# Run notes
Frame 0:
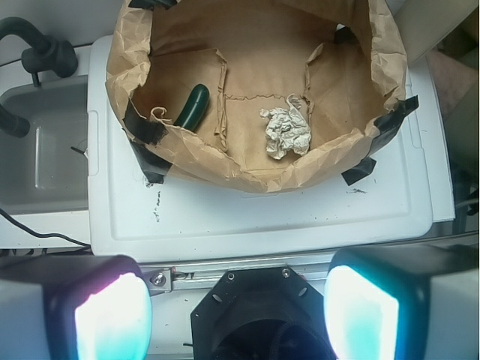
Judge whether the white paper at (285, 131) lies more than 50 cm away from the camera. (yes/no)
No
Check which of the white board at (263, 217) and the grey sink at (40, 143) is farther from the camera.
Between the grey sink at (40, 143) and the white board at (263, 217), the one that lies farther from the camera is the grey sink.
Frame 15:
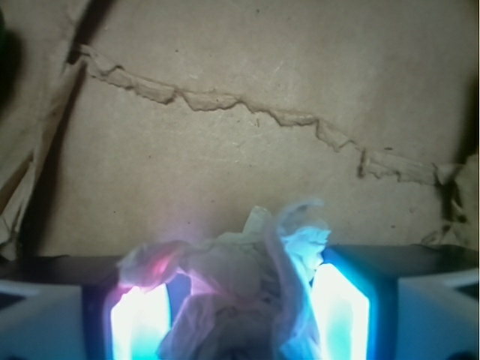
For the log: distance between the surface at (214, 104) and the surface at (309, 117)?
distance from the surface at (214, 104) to the surface at (309, 117) is roughly 2.3 cm
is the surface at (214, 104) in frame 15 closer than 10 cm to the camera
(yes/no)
Yes
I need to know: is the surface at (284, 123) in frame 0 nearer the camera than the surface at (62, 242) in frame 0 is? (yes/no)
Yes
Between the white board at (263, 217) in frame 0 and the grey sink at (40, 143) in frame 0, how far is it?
The actual distance between the grey sink at (40, 143) in frame 0 and the white board at (263, 217) in frame 0 is close to 38.3 cm.
